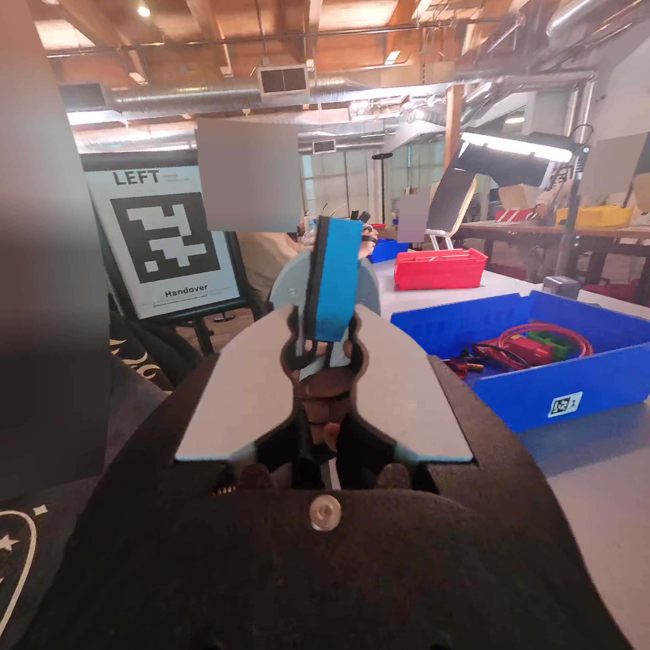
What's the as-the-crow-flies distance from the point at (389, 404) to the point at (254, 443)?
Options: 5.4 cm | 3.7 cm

3.7 cm

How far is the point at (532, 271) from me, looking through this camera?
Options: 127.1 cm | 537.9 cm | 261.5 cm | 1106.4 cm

261.5 cm

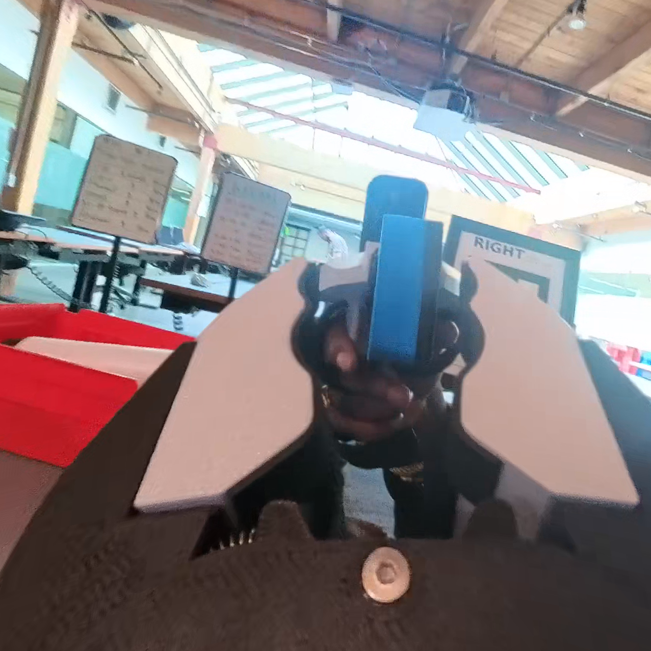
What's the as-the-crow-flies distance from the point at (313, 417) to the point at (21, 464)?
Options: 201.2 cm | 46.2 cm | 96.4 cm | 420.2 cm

46.2 cm

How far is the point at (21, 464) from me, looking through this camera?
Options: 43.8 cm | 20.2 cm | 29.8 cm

43.8 cm

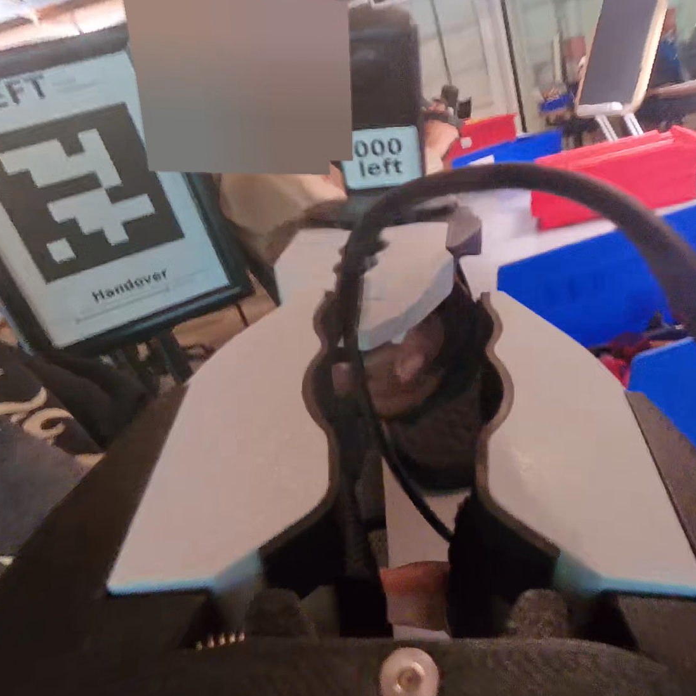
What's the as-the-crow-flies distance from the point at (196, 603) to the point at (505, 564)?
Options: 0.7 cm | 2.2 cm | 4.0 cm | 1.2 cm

4.0 cm

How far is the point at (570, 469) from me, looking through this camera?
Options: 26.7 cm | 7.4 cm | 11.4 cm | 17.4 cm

7.4 cm

